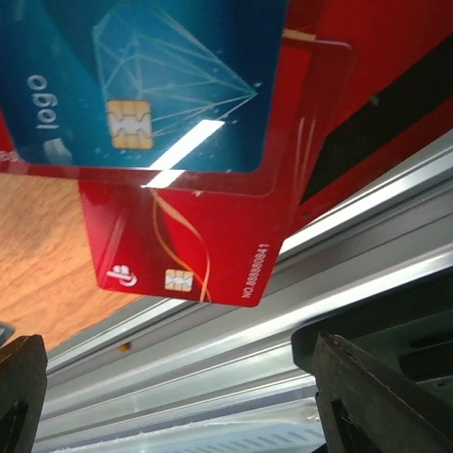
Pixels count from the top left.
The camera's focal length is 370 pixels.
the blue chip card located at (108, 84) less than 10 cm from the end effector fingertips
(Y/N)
Y
